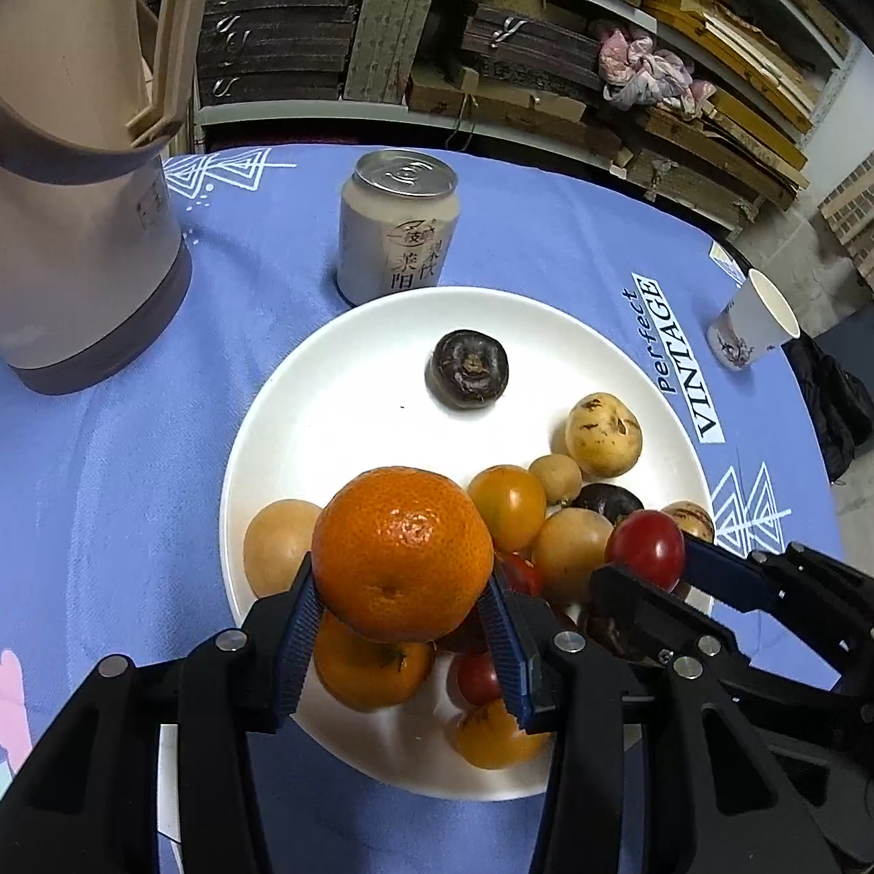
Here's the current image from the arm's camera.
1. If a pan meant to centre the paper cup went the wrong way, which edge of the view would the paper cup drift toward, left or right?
right
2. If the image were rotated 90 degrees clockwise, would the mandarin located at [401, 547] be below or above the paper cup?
above
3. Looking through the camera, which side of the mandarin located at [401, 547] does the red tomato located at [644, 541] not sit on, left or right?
left
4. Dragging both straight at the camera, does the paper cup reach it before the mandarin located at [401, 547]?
no
